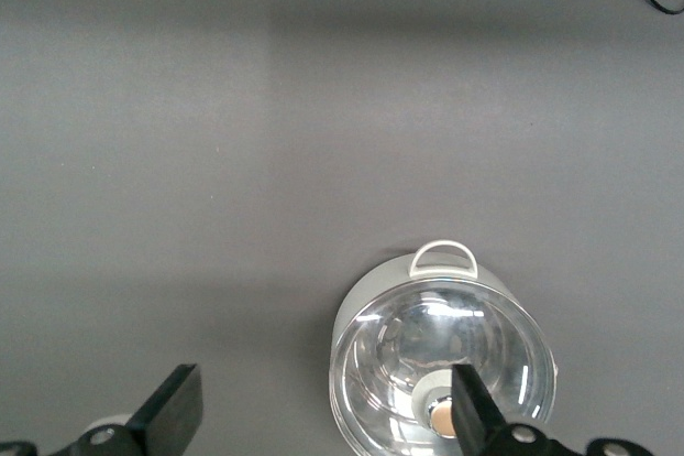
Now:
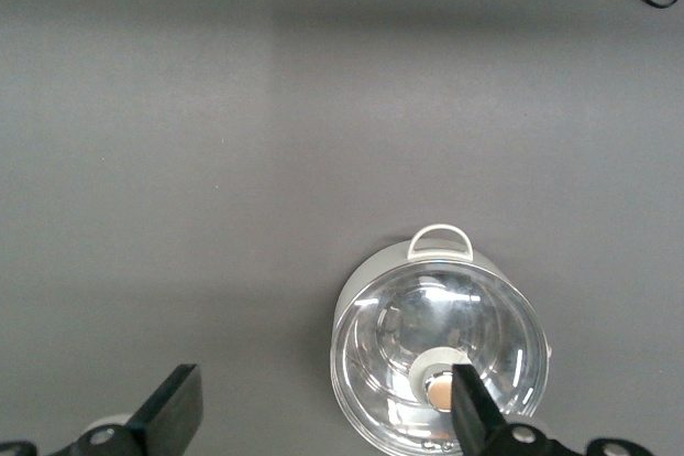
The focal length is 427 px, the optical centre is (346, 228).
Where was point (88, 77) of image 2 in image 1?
[78, 83]
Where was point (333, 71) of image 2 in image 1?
[333, 77]
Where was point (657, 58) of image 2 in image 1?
[667, 66]
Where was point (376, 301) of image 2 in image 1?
[377, 317]
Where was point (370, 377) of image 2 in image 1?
[370, 395]
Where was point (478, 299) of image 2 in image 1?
[482, 315]
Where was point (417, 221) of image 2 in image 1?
[419, 234]
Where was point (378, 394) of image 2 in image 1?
[379, 413]
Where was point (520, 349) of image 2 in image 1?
[526, 368]
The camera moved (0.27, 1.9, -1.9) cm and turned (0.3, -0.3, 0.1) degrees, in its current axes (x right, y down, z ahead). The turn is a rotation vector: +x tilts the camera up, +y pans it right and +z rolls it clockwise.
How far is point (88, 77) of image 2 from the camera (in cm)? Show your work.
Match in image 1: (78, 83)
Lens distortion: small
Corrected for the turn = (78, 83) rotated by (-0.3, 0.3, -0.1) degrees = (81, 86)
Shift in y = 86 - 77 = 9 px, too small to triangulate
Depth by eye ≈ 57.0 cm
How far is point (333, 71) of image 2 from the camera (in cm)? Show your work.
Match in image 1: (333, 77)
Lens distortion: small
Corrected for the turn = (333, 77) rotated by (-0.3, 0.3, -0.1) degrees = (335, 80)
Shift in y = 80 - 71 = 9 px, too small to triangulate
Depth by eye ≈ 55.7 cm
